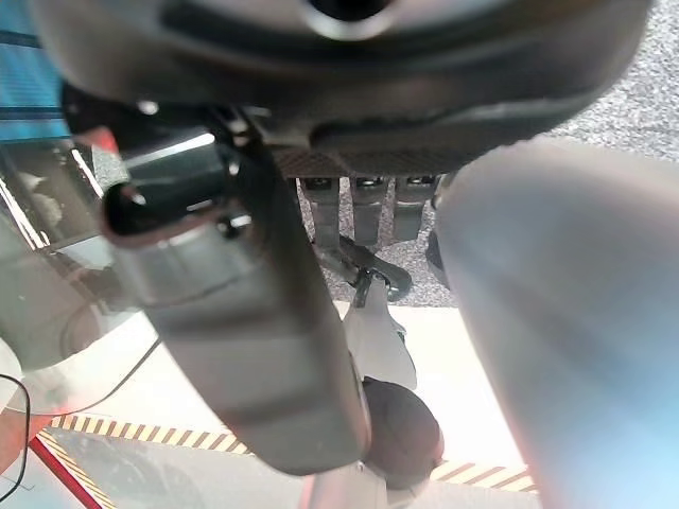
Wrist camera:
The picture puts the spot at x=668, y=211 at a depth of 98 mm.
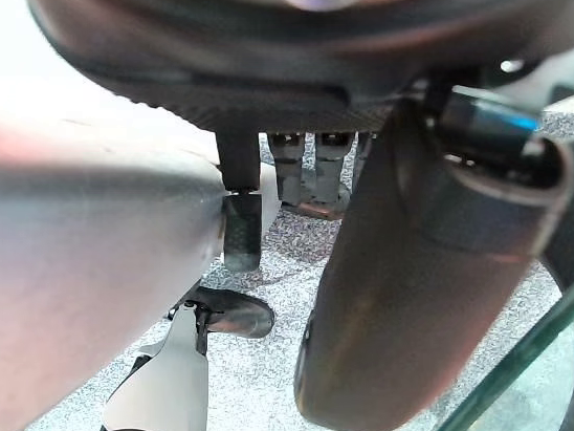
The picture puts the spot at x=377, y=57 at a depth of 48 mm.
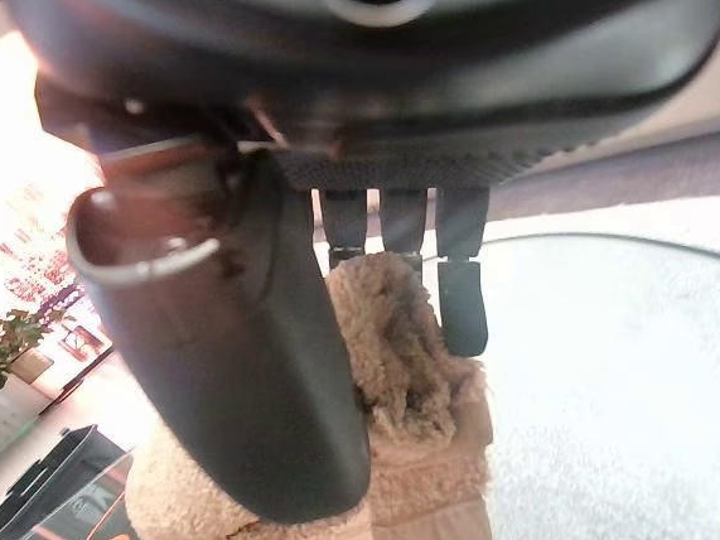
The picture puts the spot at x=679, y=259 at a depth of 600 mm.
